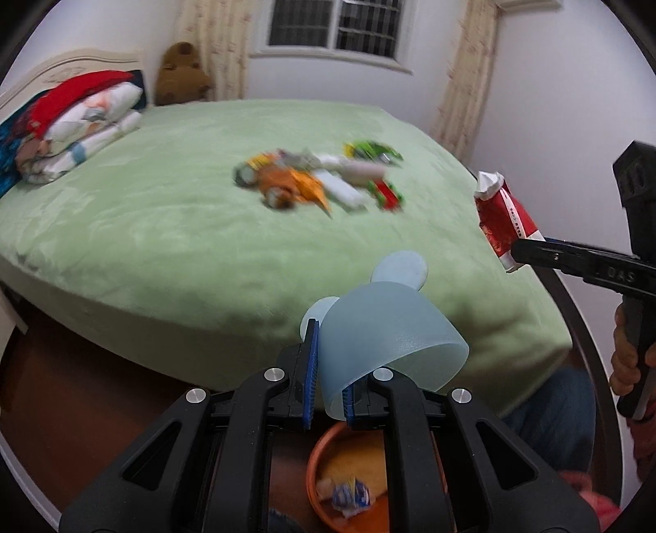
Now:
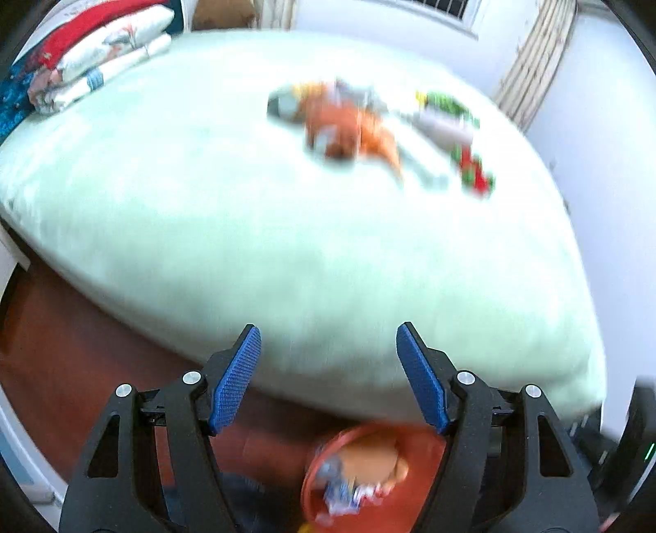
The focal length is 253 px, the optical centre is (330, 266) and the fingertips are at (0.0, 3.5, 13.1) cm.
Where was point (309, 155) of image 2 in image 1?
[265, 208]
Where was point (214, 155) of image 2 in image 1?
[202, 214]
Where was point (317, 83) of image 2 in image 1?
[266, 156]
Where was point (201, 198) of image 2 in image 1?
[199, 240]
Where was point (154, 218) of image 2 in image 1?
[168, 254]
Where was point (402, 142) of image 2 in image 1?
[328, 188]
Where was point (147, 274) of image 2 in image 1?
[167, 292]
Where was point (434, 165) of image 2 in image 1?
[353, 198]
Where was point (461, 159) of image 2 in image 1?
[377, 188]
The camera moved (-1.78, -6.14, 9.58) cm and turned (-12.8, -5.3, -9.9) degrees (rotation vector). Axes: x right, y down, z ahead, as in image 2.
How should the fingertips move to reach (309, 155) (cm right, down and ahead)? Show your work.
Same point in image 1: (265, 208)
Lens distortion: too large to triangulate
Estimated depth ≈ 21.3 cm
Right of the camera ≈ -1.9 cm
Down from the camera ≈ -10.1 cm
Offset = (right, down, depth) - fingertips = (-1.9, -10.1, 21.3) - (0.0, 3.5, 13.1) = (-1.9, -13.6, 8.2) cm
Between the fingers? no
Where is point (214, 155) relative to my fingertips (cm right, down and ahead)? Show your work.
Same point in image 1: (202, 214)
Lens distortion: too large to triangulate
Estimated depth ≈ 19.9 cm
Right of the camera ≈ -10.7 cm
Down from the camera ≈ -10.2 cm
Offset = (right, down, depth) - fingertips = (-10.7, -10.2, 19.9) - (0.0, 3.5, 13.1) = (-10.7, -13.7, 6.8) cm
Between the fingers? no
